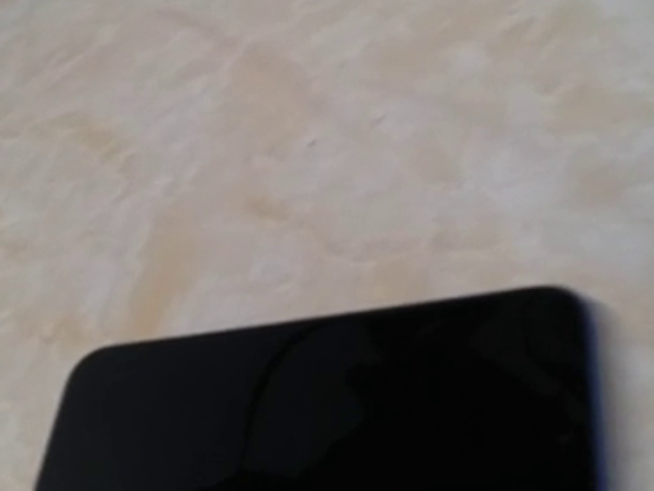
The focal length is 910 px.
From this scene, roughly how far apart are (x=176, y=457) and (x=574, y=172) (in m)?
0.133

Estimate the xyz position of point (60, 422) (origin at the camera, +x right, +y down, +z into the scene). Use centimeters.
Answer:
(-7.5, 4.9, 24.7)

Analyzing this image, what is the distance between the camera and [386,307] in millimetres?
233

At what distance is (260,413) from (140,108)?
162mm

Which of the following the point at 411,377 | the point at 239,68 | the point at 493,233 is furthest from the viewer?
the point at 239,68

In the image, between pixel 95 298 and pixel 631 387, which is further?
pixel 95 298

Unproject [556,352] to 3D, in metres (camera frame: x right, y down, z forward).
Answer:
(0.053, 0.024, 0.206)

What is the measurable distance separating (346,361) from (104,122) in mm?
170

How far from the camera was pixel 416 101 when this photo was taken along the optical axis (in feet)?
0.963

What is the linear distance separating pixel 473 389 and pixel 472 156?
0.086 metres

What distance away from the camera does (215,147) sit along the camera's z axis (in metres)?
0.313

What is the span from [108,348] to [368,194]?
0.089 metres

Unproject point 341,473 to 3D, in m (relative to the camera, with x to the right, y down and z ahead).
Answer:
(0.003, 0.052, 0.206)

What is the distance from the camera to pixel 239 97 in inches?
12.90

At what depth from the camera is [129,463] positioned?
0.230m

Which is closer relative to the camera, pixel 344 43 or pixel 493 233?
pixel 493 233

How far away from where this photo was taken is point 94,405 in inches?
9.69

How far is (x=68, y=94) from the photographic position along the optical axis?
0.371 meters

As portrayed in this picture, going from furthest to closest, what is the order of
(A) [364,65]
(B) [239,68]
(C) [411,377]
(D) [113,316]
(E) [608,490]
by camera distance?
(B) [239,68], (A) [364,65], (D) [113,316], (C) [411,377], (E) [608,490]

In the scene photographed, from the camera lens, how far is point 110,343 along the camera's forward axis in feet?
0.885

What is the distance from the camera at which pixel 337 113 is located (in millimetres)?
302

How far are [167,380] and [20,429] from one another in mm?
53

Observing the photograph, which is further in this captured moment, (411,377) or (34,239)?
(34,239)
